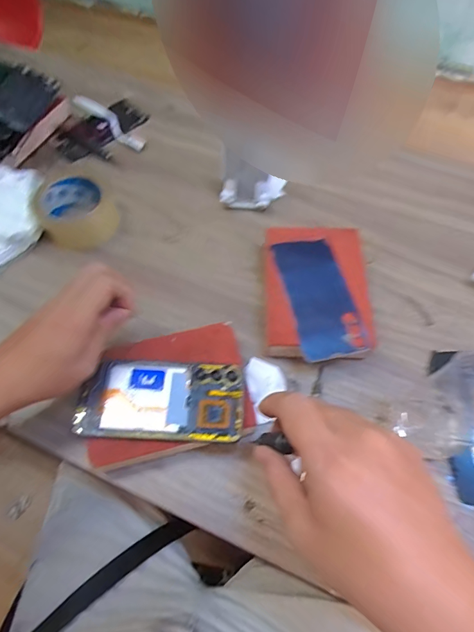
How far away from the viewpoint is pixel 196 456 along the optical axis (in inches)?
14.99

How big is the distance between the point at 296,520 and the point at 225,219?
0.401 m

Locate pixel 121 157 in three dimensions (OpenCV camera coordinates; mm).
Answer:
(-174, -240, 569)

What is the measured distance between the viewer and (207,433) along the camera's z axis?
347mm

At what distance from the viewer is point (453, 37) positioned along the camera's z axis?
1704 millimetres

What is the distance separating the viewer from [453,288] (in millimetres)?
467

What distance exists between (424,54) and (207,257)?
81.0 centimetres

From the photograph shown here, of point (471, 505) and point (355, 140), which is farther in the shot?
point (355, 140)

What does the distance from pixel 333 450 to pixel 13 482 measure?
1.206m

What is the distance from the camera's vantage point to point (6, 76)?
0.575 meters

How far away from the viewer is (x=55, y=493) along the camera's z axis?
540mm

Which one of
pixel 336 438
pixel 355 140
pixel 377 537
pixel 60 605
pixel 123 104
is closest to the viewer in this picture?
pixel 377 537

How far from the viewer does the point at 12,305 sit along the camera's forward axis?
1.600 ft

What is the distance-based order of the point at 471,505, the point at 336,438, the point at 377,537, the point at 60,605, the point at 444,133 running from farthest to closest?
the point at 444,133, the point at 60,605, the point at 471,505, the point at 336,438, the point at 377,537

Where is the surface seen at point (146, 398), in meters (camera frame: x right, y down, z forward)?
(-0.087, 0.080, 0.363)

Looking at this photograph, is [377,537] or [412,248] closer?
[377,537]

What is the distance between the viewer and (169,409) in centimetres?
35.6

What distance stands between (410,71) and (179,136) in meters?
0.631

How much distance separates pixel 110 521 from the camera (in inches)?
19.60

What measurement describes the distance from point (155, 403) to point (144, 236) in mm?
242

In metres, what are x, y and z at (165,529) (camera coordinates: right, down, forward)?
(-0.100, 0.298, 0.525)

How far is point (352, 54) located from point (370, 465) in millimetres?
740

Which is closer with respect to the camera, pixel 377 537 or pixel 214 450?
pixel 377 537
